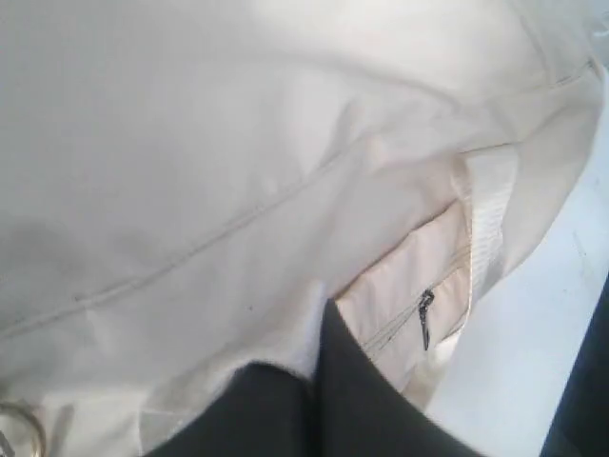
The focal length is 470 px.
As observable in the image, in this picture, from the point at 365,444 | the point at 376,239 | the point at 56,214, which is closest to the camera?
the point at 365,444

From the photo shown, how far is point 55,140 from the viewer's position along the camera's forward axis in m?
0.227

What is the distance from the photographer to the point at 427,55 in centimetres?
35.2

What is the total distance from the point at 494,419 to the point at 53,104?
36.9 cm

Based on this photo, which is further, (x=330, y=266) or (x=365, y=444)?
(x=330, y=266)

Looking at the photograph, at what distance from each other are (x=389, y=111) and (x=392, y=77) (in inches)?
1.00

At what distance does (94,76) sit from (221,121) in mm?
68

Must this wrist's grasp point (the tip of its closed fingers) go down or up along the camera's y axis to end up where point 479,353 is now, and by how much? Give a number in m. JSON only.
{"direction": "down", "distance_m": 0.084}

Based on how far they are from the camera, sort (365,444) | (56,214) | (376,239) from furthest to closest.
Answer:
(376,239), (56,214), (365,444)

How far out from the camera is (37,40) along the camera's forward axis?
22.7 cm

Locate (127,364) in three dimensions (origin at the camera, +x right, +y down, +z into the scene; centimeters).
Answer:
(-8.5, 7.6, 22.9)

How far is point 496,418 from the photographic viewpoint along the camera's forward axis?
36.6 centimetres

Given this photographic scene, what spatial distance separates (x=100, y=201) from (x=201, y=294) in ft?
0.230

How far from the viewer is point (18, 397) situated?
0.675ft

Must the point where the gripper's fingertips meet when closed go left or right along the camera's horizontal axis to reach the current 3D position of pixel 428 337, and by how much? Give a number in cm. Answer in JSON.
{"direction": "right", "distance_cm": 8.3}

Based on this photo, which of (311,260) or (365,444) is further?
(311,260)

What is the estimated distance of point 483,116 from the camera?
379mm

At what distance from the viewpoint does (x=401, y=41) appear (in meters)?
0.340

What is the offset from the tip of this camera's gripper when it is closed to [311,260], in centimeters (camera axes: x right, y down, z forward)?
(0.4, 0.1, 17.0)

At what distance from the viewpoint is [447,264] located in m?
0.336

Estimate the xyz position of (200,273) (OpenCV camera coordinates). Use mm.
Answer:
(-55, 36, 253)

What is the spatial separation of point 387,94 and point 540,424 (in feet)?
0.969

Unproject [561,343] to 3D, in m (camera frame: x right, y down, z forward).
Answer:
(0.231, 0.121, 0.422)

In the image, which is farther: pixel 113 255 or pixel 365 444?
pixel 113 255

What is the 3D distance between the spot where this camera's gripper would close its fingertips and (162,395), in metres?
0.145

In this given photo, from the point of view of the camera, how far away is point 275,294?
0.273 m

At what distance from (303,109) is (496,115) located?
0.599 feet
